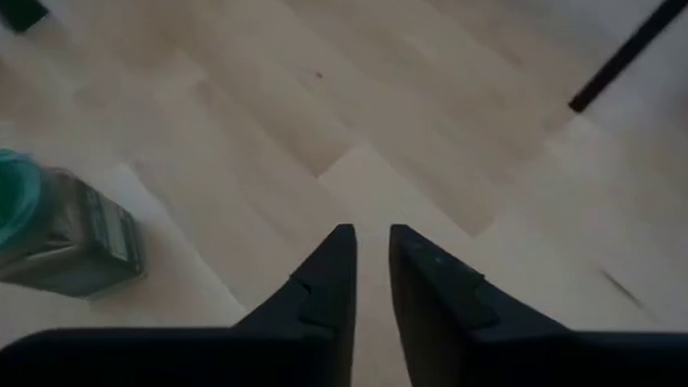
### gripper to the green-lidded jar at (23, 224): go left or go right? Reply in plain English.
Relative to my fingers, the green-lidded jar at (23, 224) is on my left.

### What is the projected distance from the fingertips to the green-lidded jar at (23, 224) along the approach direction? Reply in plain English.
The fingertips would come level with the green-lidded jar at (23, 224) after a forward move of 4.5 cm.

